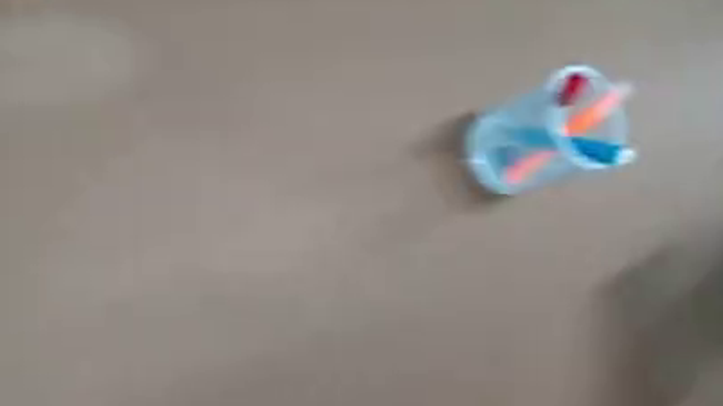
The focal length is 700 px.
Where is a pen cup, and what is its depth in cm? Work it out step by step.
Location: (549, 137)
Endpoints: (462, 151), (625, 107)
Apparent size = sqrt((625 - 462)^2 + (151 - 107)^2) = 169 px
Physical size ≈ 14.5 cm
Distance = focal length * physical size / apparent size = 700 * 14.5 / 169 = 60.1 cm
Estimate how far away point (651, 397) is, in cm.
74.6
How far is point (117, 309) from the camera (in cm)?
46.7
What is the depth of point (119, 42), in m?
0.49
